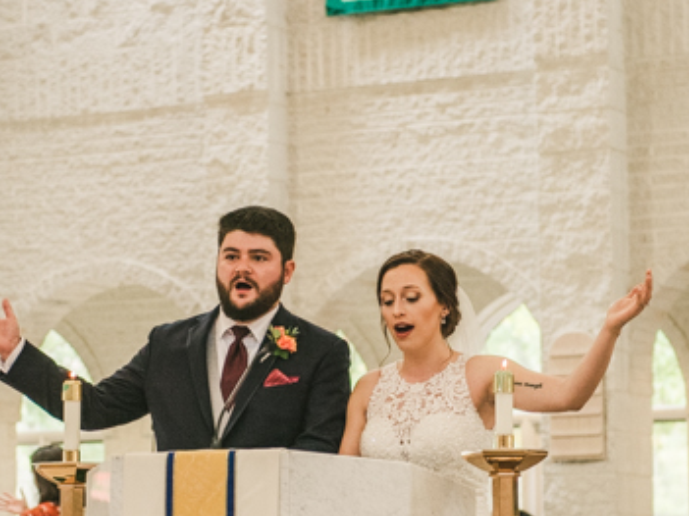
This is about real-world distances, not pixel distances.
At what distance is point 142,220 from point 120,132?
61cm

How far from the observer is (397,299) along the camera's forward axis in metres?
3.89

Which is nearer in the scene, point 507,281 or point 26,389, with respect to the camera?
point 26,389

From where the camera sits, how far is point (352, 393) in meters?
3.94

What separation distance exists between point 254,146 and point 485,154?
4.76ft

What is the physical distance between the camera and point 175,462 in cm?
332

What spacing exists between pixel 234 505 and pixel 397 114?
838 centimetres

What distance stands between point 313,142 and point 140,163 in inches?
45.2

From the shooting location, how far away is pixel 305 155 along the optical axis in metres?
11.7

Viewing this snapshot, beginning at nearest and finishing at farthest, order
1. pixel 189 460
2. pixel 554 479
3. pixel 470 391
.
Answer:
pixel 189 460, pixel 470 391, pixel 554 479

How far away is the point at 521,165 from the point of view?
11172 mm

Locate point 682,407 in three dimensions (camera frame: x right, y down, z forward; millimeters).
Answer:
(2533, 1122, 13898)

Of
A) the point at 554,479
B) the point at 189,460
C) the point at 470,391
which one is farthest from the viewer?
the point at 554,479

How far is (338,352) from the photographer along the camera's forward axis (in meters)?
3.78

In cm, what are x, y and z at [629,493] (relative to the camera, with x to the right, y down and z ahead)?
(166, 137, 1075)

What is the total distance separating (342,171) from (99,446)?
5407 mm

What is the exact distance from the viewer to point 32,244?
12.1m

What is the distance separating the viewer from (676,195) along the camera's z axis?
1104 cm

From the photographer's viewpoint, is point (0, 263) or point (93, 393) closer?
point (93, 393)

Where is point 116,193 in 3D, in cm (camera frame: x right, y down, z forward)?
(-148, -42, 1195)

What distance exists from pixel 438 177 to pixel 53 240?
2607 mm

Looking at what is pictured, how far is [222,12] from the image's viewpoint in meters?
11.7

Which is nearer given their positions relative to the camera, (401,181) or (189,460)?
(189,460)
